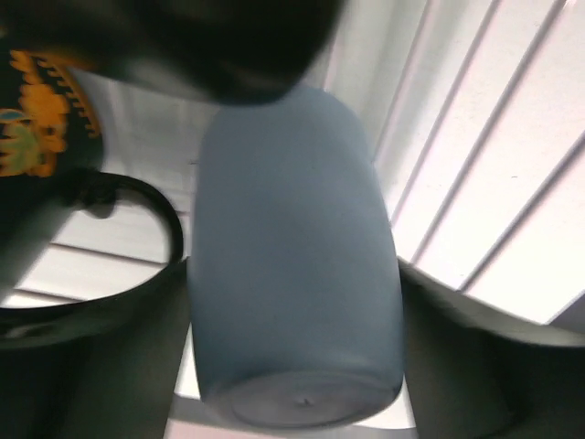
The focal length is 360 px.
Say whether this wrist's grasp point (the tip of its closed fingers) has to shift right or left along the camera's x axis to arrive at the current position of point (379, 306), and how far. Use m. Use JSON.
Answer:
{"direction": "right", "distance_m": 0.026}

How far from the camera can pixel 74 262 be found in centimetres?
26.2

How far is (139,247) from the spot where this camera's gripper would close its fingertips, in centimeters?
14.3

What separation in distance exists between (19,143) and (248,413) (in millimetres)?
119

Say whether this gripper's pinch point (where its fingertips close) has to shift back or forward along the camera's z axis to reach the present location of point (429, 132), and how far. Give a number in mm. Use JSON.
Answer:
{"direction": "forward", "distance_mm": 24}

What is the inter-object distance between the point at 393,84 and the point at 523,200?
0.334 feet

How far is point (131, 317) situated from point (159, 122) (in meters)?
0.122

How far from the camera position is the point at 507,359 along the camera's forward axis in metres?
0.065

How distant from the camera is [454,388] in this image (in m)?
0.088

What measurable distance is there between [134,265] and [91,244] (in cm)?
3.2

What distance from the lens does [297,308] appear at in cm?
9.3

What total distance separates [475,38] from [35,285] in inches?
13.59

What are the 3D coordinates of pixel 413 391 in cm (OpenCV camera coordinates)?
(3.9, 5.6, 11.8)

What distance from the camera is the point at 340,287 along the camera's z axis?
9.8 centimetres

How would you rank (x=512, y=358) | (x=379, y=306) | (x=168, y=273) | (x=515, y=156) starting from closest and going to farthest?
(x=512, y=358) < (x=379, y=306) < (x=168, y=273) < (x=515, y=156)

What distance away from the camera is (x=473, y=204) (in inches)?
7.85

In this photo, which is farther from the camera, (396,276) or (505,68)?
(505,68)

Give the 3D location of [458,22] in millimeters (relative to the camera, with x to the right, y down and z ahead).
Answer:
(65, -80, 141)

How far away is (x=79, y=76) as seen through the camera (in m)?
0.167

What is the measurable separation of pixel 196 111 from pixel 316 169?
91mm

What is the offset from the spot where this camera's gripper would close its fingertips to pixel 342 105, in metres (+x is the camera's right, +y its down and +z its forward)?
(0.022, -0.068, 0.003)

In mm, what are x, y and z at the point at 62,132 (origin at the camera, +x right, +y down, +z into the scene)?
(-93, -36, 141)

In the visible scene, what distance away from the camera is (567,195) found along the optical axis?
190 mm

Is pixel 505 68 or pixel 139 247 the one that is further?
pixel 139 247

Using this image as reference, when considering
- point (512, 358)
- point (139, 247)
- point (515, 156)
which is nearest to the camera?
point (512, 358)

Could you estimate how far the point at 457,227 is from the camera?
0.211 meters

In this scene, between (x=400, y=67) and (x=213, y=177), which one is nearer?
(x=213, y=177)
